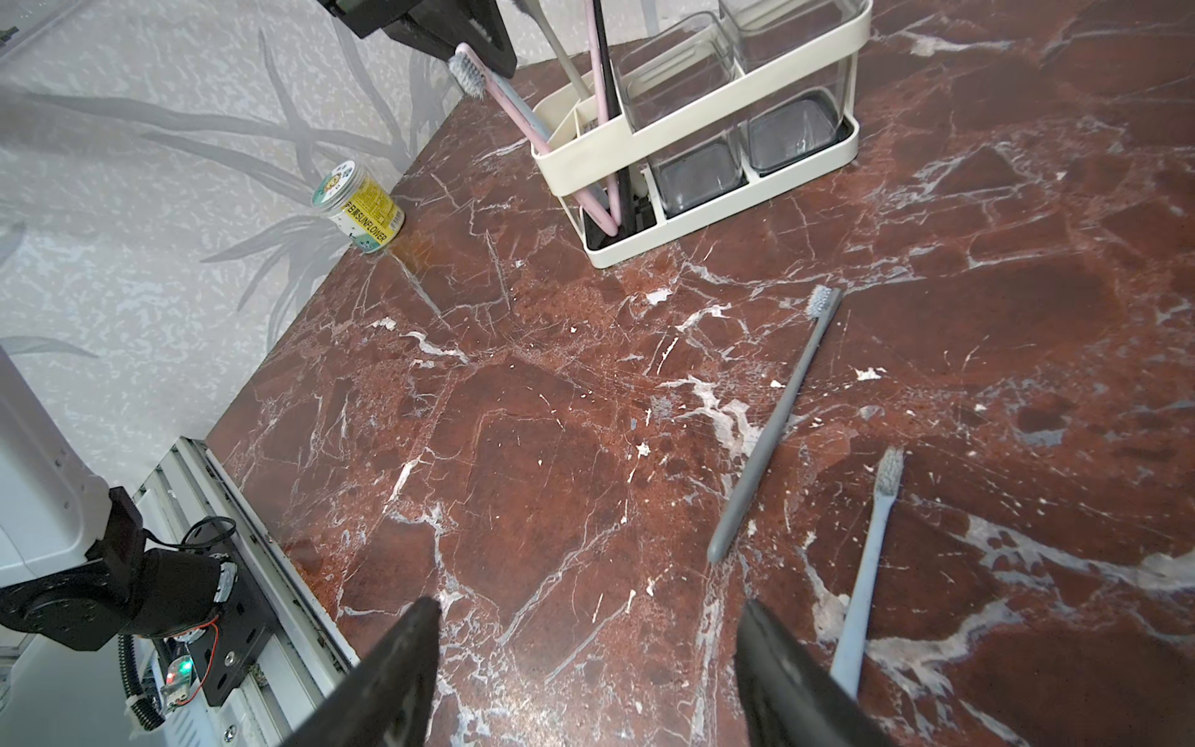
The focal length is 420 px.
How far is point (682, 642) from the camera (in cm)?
23.0
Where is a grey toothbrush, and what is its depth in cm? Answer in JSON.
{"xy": [828, 297], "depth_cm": 27.7}
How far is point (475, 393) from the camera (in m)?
0.389
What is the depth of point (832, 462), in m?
0.240
